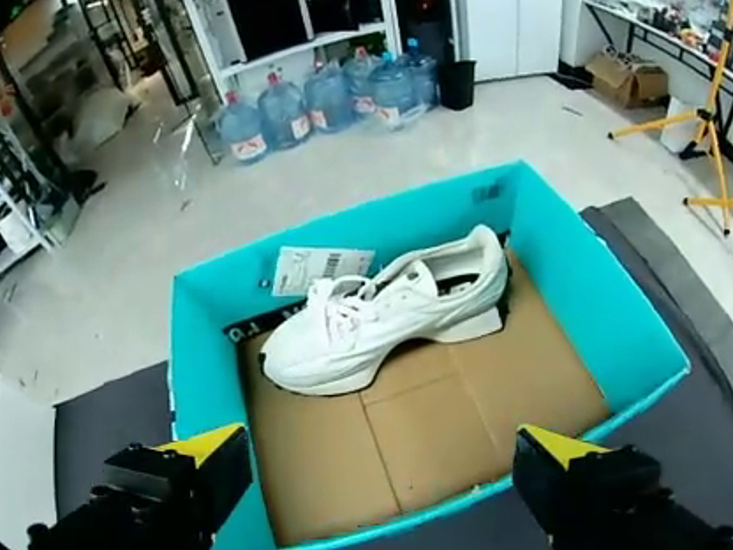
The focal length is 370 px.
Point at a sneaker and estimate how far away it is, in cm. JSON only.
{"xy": [385, 312], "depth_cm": 34.8}
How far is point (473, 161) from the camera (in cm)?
184.8
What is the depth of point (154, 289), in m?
1.69
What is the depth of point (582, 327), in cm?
36.7
